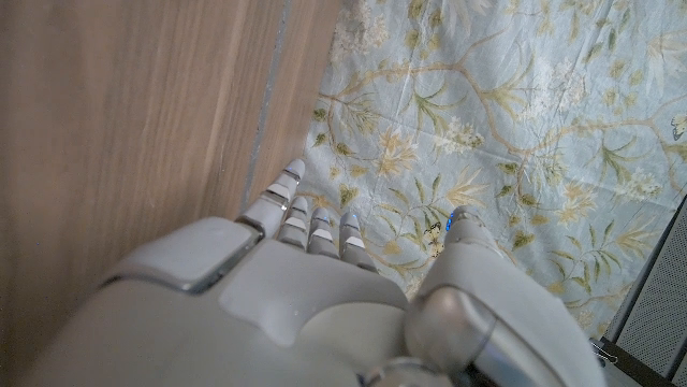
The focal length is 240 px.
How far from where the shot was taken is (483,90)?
0.49 metres

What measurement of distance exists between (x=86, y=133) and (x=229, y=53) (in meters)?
0.11

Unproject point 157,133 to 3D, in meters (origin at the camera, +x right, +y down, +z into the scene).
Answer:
(-0.108, -0.036, 0.135)

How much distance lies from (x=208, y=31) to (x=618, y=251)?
884 millimetres

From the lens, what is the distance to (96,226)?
4.55 inches

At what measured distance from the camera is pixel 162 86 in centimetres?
13.0

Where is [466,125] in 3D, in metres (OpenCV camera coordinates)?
(0.255, -0.153, 0.515)

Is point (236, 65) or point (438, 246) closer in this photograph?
point (236, 65)

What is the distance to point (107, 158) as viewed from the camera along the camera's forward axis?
11.2 centimetres

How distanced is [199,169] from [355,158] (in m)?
0.39

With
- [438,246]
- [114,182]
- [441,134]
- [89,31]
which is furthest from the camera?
[438,246]

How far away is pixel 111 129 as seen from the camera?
0.360ft

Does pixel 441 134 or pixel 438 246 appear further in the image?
pixel 438 246

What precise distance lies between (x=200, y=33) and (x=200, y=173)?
0.284 feet

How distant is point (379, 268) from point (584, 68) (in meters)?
0.58

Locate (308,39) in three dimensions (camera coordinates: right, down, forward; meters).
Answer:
(-0.058, -0.219, 0.348)

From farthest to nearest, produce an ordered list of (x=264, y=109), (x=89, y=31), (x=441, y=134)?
(x=441, y=134)
(x=264, y=109)
(x=89, y=31)

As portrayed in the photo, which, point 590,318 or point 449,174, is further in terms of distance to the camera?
point 590,318

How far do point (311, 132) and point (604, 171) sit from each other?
66.1cm

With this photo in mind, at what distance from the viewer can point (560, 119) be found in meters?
0.51

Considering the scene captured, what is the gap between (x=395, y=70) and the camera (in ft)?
1.63

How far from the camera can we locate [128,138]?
11.9cm

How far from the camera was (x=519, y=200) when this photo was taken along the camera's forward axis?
1.795 feet
